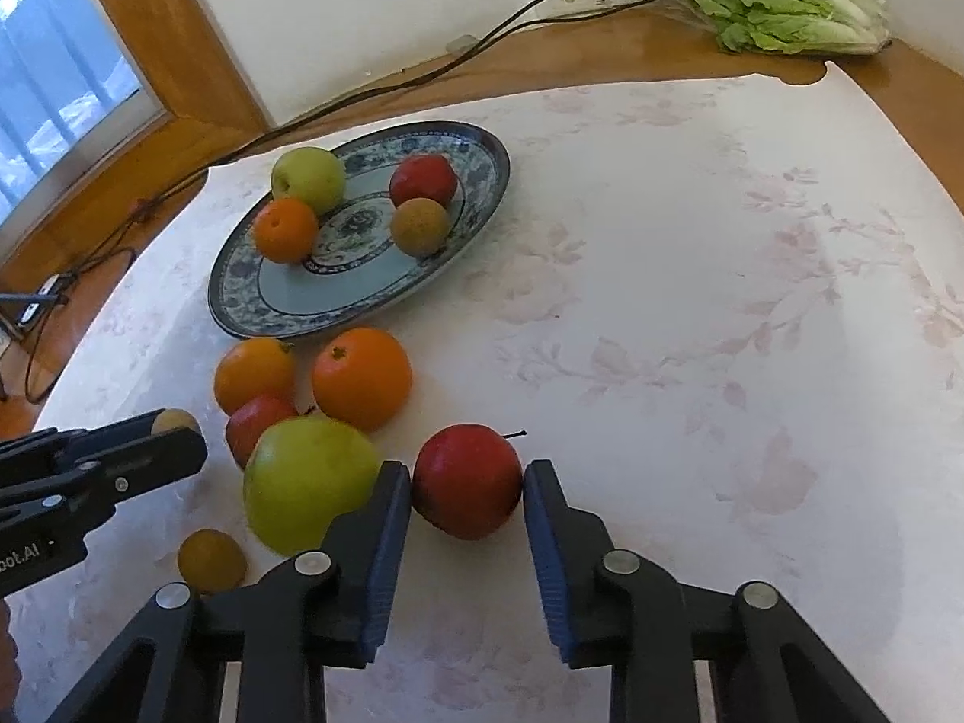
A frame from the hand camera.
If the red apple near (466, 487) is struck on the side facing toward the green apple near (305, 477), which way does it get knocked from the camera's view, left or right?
Right
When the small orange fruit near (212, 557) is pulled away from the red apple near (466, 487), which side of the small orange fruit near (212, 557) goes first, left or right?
Left
